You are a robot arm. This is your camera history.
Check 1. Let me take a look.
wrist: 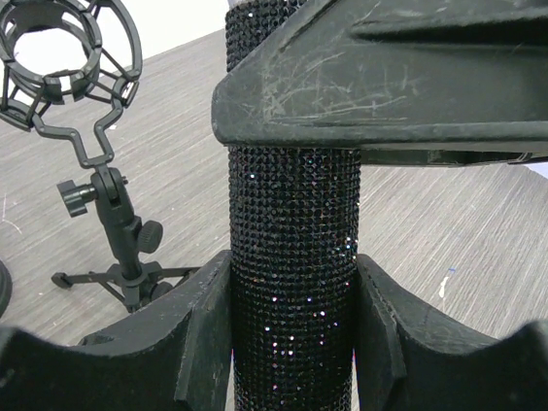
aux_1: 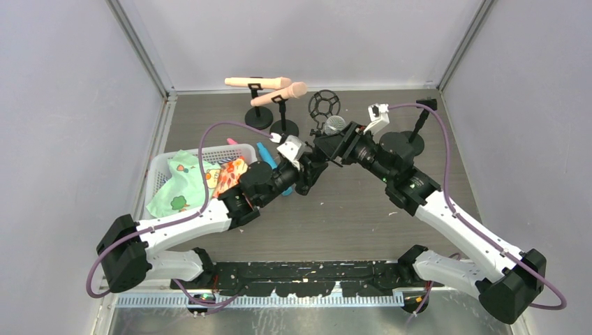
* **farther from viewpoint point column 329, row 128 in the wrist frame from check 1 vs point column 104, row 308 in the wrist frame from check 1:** Point column 104, row 308 in the wrist frame from check 1.
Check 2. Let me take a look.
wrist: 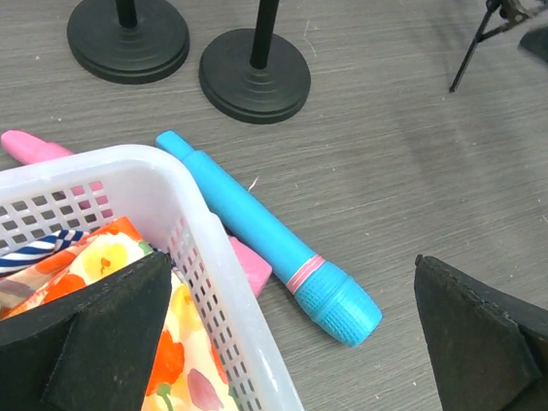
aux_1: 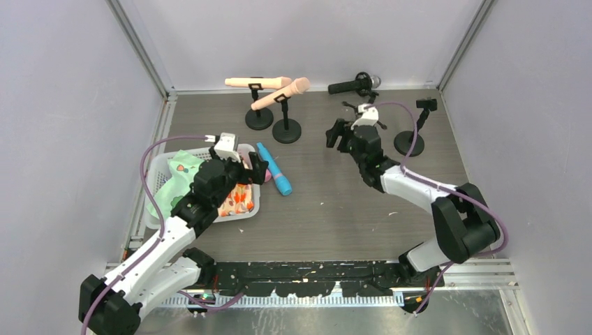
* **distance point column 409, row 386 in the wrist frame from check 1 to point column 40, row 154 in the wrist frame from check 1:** 55.1 cm.
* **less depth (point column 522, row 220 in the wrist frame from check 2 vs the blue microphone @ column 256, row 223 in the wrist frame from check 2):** The blue microphone @ column 256, row 223 in the wrist frame from check 2.
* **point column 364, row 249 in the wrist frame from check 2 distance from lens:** 37.2 cm.
